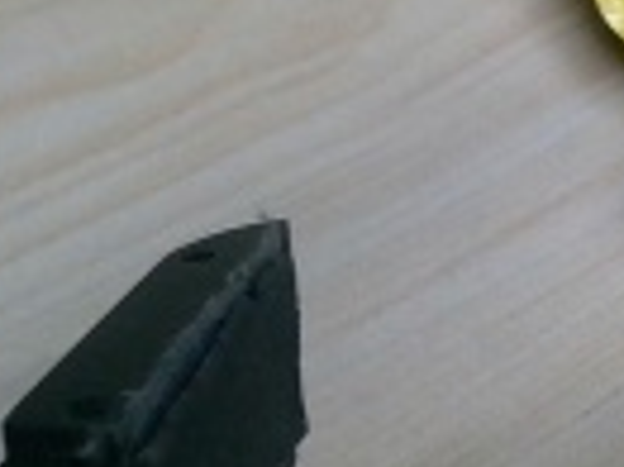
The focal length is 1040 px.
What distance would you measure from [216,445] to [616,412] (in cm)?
7.7

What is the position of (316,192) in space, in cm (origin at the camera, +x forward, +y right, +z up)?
(15.5, 0.1, 0.6)

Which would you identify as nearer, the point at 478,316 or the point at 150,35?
the point at 478,316

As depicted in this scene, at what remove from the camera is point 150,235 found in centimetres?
15.1

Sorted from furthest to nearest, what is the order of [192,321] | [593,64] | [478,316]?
[593,64], [478,316], [192,321]

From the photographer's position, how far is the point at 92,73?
16.4 cm

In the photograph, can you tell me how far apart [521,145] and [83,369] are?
99 mm

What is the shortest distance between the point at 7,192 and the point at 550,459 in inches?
3.24

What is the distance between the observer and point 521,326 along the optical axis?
0.144 metres

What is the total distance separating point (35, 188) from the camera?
0.508 feet

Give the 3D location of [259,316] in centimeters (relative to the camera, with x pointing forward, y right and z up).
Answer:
(8.8, -0.4, -0.7)

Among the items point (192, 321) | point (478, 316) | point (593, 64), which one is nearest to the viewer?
point (192, 321)

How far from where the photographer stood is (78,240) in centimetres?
15.1

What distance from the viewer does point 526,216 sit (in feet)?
0.502

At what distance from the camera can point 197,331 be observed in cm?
7.8

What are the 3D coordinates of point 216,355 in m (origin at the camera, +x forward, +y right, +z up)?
(0.079, -0.006, -0.009)

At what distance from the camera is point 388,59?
16.7 centimetres

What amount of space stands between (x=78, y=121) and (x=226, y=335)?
0.285 ft

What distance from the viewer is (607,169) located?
0.157 metres

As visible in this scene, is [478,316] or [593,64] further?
[593,64]

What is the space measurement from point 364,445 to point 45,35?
79 millimetres
